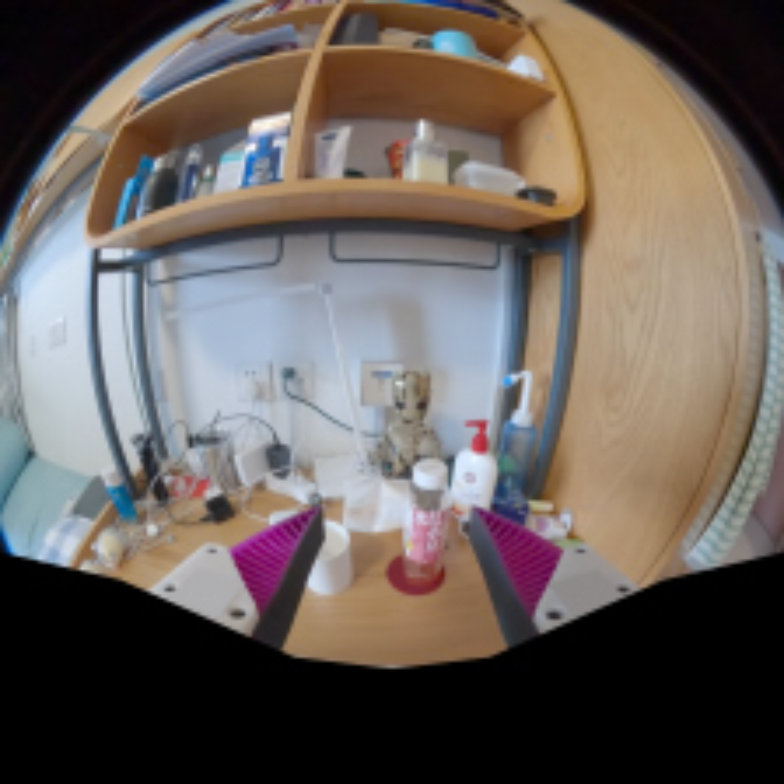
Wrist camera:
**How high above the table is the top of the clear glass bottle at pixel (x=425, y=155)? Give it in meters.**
Its top is 0.612 metres up.

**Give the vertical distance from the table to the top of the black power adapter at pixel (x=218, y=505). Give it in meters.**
Its top is 0.057 metres up.

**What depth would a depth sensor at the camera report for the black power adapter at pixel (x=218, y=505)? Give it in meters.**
It's about 0.457 metres away.

